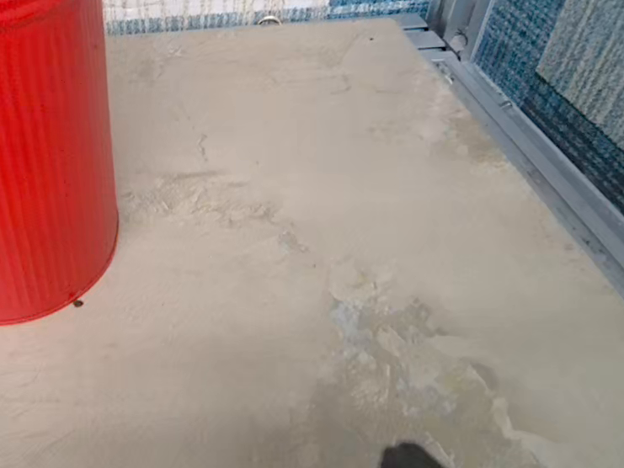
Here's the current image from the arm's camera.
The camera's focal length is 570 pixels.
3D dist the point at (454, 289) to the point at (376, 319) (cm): 4.2
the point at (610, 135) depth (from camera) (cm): 40.7
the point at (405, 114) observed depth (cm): 39.5
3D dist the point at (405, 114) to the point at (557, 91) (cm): 10.6
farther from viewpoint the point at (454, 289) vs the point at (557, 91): point at (557, 91)
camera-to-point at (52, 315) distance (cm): 24.3
